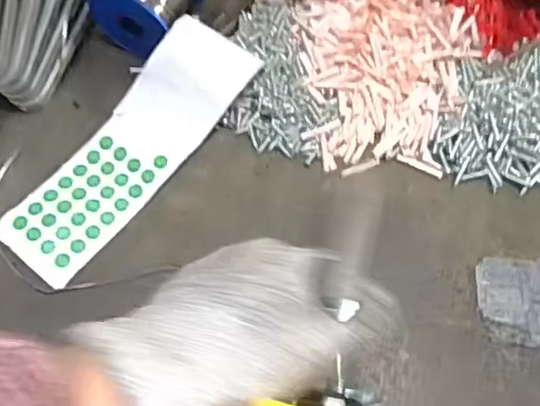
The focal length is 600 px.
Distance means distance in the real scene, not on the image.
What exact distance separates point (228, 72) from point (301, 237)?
12.3 centimetres

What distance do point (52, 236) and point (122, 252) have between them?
4.6 centimetres

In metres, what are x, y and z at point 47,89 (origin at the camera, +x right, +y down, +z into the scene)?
(-0.157, -0.079, 0.423)

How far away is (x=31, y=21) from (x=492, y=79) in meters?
0.312

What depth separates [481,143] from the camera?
0.412 meters

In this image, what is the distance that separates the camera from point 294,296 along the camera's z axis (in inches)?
10.39

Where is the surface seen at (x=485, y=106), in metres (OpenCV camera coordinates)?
(0.149, -0.066, 0.415)

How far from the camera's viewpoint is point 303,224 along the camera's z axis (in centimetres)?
40.0

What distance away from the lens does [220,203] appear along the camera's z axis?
0.404 meters

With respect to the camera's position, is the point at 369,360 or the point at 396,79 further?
the point at 396,79

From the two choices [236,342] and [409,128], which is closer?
[236,342]

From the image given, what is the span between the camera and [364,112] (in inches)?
16.54

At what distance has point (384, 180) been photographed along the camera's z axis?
1.343 ft

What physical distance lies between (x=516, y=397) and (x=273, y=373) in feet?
0.607

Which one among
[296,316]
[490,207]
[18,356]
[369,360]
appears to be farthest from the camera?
[490,207]

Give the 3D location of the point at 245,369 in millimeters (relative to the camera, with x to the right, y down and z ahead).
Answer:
(-10, 69, 245)

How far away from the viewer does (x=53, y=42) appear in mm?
411

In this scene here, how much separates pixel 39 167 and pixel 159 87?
98 millimetres

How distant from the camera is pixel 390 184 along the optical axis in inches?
16.07

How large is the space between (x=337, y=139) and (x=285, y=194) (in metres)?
0.054

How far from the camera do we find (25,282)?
0.375m

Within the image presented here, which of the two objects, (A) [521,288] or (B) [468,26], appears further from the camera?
(B) [468,26]

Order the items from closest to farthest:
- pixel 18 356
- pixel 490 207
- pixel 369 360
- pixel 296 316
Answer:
pixel 18 356 → pixel 296 316 → pixel 369 360 → pixel 490 207
